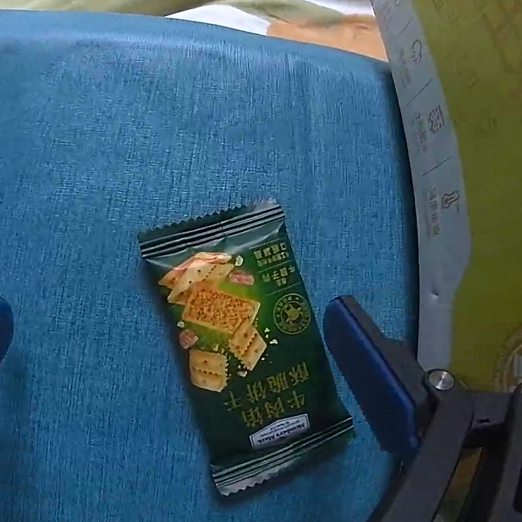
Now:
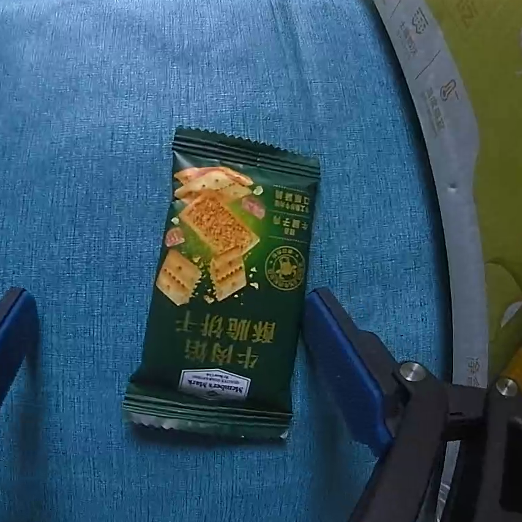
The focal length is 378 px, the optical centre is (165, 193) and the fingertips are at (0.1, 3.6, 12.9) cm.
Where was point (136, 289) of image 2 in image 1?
[116, 354]
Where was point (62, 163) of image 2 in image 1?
[58, 221]
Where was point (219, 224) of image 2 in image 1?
[220, 308]
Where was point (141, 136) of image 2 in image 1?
[138, 206]
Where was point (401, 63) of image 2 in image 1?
[410, 153]
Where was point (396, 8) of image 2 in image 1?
[415, 97]
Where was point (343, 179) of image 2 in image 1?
[330, 271]
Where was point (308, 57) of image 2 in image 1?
[316, 138]
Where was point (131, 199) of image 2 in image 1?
[121, 268]
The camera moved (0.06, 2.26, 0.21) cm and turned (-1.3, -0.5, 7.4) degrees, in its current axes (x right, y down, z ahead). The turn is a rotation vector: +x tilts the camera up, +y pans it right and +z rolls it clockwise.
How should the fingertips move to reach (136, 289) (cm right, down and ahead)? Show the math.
Same point in image 1: (116, 354)
Lens distortion: too large to triangulate
Estimated depth ≈ 11.6 cm
Right of the camera = (x - centre x) × depth / focal length = (136 - 165) × 11.6 / 378 = -0.9 cm
Down from the camera = (y - centre y) × depth / focal length = (289 - 193) × 11.6 / 378 = 2.9 cm
Offset = (right, down, depth) - fingertips = (-0.9, 2.9, 11.6) - (0.1, 3.6, 12.9) = (-1.0, -0.7, -1.3) cm
Between the fingers? yes
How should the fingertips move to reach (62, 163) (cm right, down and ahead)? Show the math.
Same point in image 1: (58, 221)
Lens distortion: small
Corrected for the turn = (58, 221) rotated by (1.3, 0.5, -7.4) degrees = (66, 226)
Disparity in y = 226 - 163 = 63 px
Pixels from centre = 226 - 193 = 33 px
Depth = (focal length × move down - pixels from centre × move ahead) / disparity = (378 × 2.26 - 33 × 0.21) / 63 = (854.28 - 6.93) / 63 = 847.35 / 63 = 13.5 cm
Right of the camera = (x - centre x) × depth / focal length = (62 - 165) × 13.5 / 378 = -3.7 cm
Down from the camera = (y - centre y) × depth / focal length = (163 - 193) × 13.5 / 378 = -1.1 cm
Offset = (right, down, depth) - fingertips = (-3.7, -1.1, 13.5) - (0.1, 3.6, 12.9) = (-3.8, -4.7, 0.6) cm
Between the fingers? no
